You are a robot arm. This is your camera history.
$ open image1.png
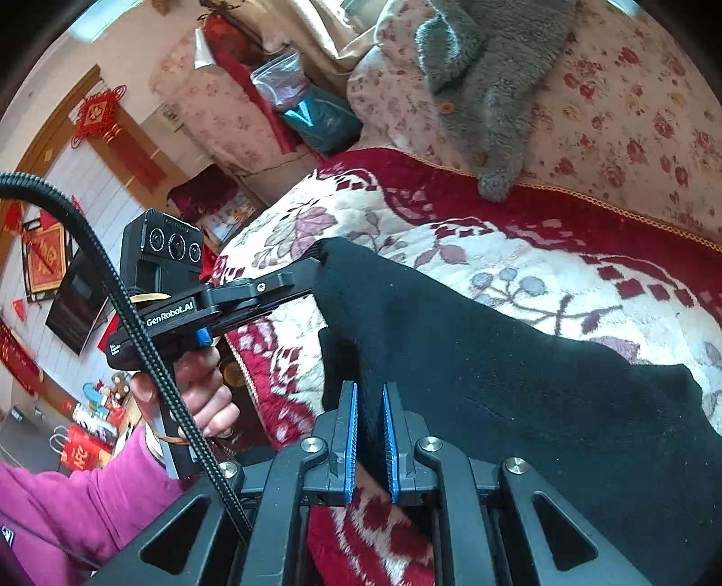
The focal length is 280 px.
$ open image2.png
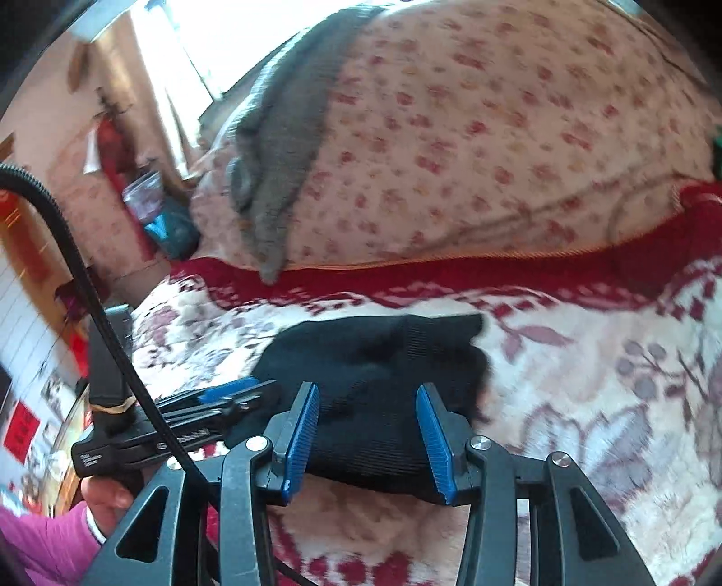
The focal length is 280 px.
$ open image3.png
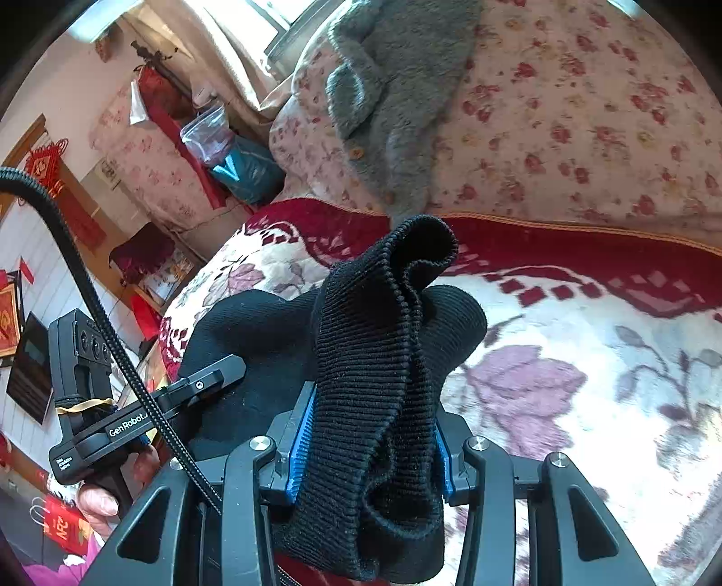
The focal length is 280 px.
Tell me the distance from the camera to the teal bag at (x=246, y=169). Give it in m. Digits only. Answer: 0.824
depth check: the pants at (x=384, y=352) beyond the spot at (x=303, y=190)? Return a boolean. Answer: False
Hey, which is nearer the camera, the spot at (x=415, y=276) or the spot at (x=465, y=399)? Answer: spot at (x=415, y=276)
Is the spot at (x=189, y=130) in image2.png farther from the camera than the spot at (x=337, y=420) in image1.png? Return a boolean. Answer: True
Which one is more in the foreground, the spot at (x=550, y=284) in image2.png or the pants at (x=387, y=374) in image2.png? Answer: pants at (x=387, y=374) in image2.png
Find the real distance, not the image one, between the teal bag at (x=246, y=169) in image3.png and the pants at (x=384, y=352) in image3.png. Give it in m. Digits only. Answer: 1.013
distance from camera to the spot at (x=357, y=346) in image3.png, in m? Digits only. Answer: 0.092
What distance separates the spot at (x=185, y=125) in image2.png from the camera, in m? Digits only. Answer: 0.756
